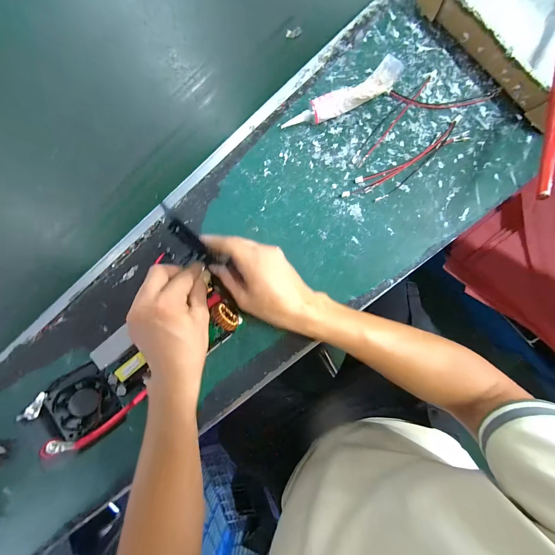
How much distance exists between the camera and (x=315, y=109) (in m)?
0.29

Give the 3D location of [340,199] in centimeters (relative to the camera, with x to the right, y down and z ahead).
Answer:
(8.0, -10.0, 31.2)

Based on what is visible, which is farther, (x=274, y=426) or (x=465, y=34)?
(x=274, y=426)

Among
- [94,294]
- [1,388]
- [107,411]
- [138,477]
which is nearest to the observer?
[138,477]

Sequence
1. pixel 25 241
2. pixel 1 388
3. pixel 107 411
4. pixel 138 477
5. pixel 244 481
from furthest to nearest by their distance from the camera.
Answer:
pixel 244 481
pixel 25 241
pixel 1 388
pixel 107 411
pixel 138 477

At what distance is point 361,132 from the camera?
1.004ft

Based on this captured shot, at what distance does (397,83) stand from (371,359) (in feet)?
1.10

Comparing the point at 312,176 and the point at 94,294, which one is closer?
the point at 312,176

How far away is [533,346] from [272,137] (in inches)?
35.43

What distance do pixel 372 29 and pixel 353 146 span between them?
0.471ft

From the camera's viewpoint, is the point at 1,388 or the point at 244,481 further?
the point at 244,481

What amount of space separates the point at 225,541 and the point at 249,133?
155.0 centimetres

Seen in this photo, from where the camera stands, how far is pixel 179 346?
237mm

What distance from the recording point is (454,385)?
0.817 ft

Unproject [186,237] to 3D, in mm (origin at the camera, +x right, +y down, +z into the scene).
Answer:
(-126, -56, 339)

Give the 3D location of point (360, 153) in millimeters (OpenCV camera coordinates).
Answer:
(105, -156, 306)

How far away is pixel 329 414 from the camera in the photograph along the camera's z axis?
1.04 meters

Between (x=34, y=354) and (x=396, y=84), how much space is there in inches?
25.64

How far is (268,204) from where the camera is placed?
0.32 meters

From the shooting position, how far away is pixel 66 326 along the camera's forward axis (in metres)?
0.38

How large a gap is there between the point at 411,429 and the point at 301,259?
32.7 centimetres

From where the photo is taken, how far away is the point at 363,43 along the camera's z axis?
303 millimetres

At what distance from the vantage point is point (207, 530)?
40.97 inches
